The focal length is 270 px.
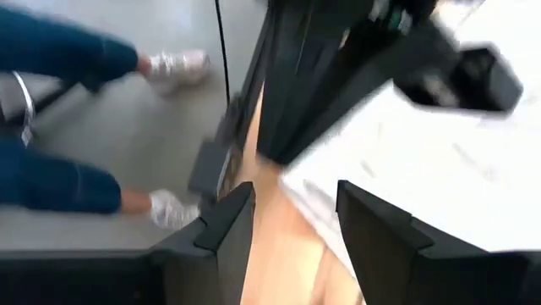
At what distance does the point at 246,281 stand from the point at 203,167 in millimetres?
113

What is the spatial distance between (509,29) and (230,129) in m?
0.31

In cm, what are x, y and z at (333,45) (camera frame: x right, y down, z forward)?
(2.5, -4.0, 10.5)

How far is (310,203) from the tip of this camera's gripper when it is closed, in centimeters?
15.5

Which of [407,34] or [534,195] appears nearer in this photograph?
[407,34]

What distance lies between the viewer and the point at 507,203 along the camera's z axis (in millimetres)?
250

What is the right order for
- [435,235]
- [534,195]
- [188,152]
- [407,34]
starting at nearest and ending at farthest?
[435,235] → [407,34] → [534,195] → [188,152]

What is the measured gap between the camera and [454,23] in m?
0.29

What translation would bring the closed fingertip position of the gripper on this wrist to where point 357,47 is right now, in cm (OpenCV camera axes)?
(2.8, -6.4, 1.2)

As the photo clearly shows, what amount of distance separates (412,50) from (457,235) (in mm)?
214

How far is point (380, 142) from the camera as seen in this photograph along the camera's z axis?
0.27 meters

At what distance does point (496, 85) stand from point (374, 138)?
0.451ft

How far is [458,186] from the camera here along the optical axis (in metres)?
0.26

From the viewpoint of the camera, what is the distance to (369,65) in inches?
4.31

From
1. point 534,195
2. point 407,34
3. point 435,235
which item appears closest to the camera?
point 435,235

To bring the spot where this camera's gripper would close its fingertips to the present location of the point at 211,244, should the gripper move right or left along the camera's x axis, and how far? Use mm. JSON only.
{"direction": "left", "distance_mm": 23}

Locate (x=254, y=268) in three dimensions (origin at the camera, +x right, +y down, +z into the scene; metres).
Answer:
(-0.014, 0.107, 0.248)

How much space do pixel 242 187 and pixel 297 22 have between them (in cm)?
7.0

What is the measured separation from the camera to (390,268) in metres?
0.07

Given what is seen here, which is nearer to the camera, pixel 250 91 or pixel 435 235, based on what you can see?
pixel 435 235

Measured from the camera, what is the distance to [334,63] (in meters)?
0.11

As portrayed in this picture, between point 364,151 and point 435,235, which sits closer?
point 435,235

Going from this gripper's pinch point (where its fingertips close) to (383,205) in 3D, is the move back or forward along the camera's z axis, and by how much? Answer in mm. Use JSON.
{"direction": "back", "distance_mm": 27}

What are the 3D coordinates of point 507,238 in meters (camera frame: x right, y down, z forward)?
(0.214, 0.079, 0.244)

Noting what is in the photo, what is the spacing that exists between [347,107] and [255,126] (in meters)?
0.17

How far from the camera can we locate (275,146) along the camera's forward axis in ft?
0.37

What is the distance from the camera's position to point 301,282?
0.800 ft
